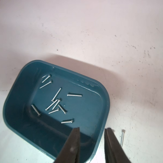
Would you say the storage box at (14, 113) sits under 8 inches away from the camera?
No.

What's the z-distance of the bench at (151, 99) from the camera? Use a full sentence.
The distance from the camera to the bench at (151, 99) comes out to 8.3 inches.

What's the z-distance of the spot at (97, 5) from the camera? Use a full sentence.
The camera depth at the spot at (97, 5) is 13.1 inches.

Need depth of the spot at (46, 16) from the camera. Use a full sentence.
The spot at (46, 16) lies at roughly 15.3 inches from the camera.

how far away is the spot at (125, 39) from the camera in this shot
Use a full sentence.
In camera coordinates, the spot at (125, 39) has a depth of 10.6 inches.

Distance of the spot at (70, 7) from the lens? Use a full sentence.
In camera coordinates, the spot at (70, 7) has a depth of 14.4 inches.

